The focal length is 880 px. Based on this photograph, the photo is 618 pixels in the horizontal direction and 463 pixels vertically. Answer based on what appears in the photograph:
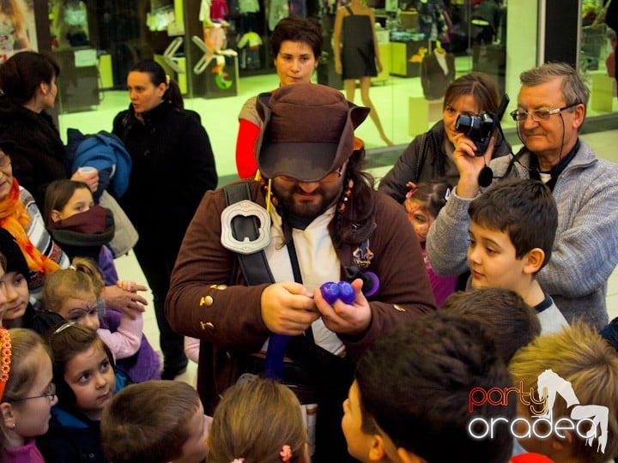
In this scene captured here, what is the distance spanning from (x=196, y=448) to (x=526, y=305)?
0.96 m

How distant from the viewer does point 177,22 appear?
7.47 m

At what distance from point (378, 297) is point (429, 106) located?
7029mm

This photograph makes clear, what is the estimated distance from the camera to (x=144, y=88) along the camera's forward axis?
175 inches

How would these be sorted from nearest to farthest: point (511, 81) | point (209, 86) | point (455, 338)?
point (455, 338)
point (209, 86)
point (511, 81)

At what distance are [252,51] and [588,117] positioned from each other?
14.7 feet

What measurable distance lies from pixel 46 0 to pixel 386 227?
4.94 metres

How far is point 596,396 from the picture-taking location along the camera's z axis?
198 cm

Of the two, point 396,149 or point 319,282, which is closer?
point 319,282

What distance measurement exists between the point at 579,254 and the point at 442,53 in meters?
6.70

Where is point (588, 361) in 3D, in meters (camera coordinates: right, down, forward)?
(0.64, 0.30, 2.03)

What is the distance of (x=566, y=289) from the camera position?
270 centimetres

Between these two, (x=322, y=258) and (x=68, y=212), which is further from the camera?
(x=68, y=212)

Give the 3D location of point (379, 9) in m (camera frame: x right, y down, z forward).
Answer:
(0.68, -2.12, 8.43)

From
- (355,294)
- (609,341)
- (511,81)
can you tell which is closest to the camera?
(355,294)

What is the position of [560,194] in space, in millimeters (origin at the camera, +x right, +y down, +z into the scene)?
(808, -120, 2842)

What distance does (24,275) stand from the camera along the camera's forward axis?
298 cm

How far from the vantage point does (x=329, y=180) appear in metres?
2.15

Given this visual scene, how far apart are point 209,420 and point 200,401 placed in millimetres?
69

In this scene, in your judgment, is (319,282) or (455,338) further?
(319,282)

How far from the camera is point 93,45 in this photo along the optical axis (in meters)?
7.19

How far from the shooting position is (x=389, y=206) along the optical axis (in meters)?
2.28

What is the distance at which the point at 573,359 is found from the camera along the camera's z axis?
2.03 metres
